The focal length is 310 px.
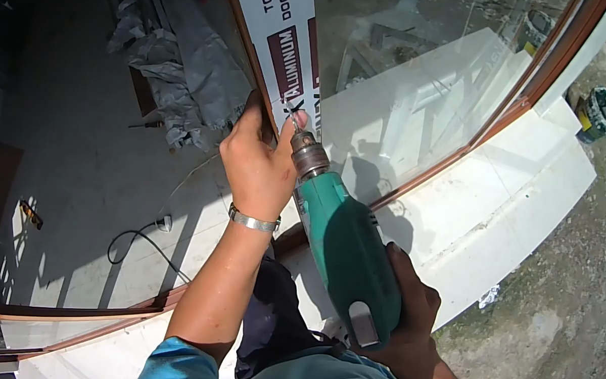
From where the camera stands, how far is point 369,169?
1296 mm

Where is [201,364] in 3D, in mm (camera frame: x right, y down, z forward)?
(-99, 182, 273)

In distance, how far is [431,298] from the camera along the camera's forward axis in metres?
0.248

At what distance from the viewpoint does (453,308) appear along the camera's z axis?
1265mm

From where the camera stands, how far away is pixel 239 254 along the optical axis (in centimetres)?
30.4

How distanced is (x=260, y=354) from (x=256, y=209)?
1.299ft

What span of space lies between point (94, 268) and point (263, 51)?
1.442m

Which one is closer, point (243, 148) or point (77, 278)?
point (243, 148)

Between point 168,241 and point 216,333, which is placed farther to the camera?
point 168,241

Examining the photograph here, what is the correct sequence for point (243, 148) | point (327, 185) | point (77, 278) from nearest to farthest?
point (327, 185) → point (243, 148) → point (77, 278)

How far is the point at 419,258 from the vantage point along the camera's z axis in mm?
1236

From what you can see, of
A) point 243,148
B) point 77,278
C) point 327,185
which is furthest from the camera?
point 77,278

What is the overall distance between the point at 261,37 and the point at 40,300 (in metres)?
1.741

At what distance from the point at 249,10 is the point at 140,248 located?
1.317 m

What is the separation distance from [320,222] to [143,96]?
1.607 m

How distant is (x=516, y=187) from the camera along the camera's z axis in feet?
4.260

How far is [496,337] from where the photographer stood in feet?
4.169

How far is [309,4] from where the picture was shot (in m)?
0.195

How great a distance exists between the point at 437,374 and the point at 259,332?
389 mm

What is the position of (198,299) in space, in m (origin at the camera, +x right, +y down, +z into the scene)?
(-0.110, 0.120, 0.308)

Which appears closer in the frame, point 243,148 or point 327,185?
point 327,185

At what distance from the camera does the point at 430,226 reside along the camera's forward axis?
121.0cm

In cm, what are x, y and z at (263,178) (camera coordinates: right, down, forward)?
(-3.7, -1.0, 29.0)
